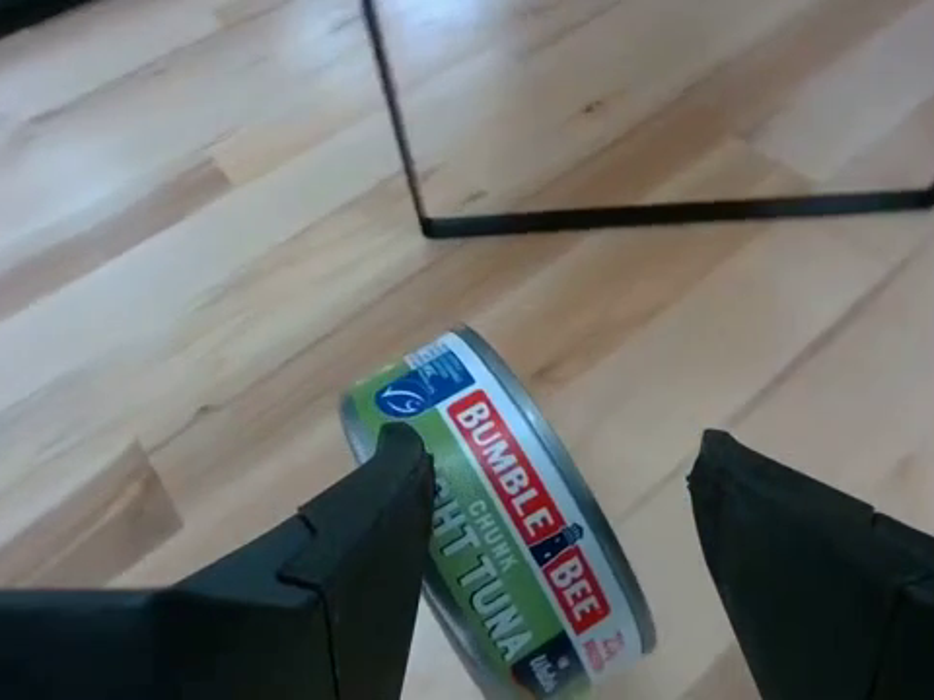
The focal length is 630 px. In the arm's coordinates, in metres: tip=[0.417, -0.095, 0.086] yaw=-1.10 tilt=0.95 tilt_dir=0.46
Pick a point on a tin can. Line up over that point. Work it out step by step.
Tin can: pixel (538, 601)
Where the gripper would land: (560, 466)
Error right in the image ~ -0.004 m
Error up in the image ~ -0.021 m
Image right, in the arm's axes = (cos(yaw), sin(yaw)) = (cos(-1.10), sin(-1.10)) = (0.454, -0.891)
Image up, in the arm's axes = (-sin(yaw), cos(yaw)) = (0.891, 0.454)
Move = error right * image right + error up * image up = -0.004 * (0.454, -0.891) + (-0.021) * (0.891, 0.454) = (-0.021, -0.006) m
New position = tip + move = (0.417, -0.095) + (-0.021, -0.006) = (0.396, -0.101) m
Length of the move = sqrt((-0.021)**2 + (-0.006)**2) = 0.022 m
Lined up to begin with (within 0.02 m)? 0.022 >= 0.02, so no
